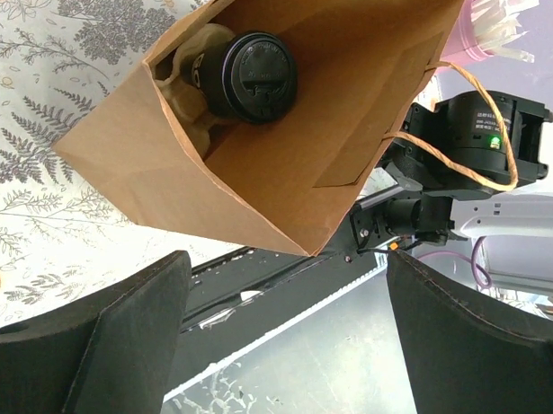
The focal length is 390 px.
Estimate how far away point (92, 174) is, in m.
0.375
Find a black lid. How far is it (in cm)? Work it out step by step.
Pixel: (258, 67)
Endpoints: (260, 31), (260, 123)
Size in pixels = 123 − 31 = 92 px
Actual size ≈ 8.8 cm
Distance = focal length × actual size / size in pixels = 390 × 8.8 / 92 = 37.3 cm
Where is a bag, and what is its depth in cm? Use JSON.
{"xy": [263, 198], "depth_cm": 29.9}
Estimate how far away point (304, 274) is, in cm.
58.3
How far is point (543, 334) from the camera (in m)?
0.063
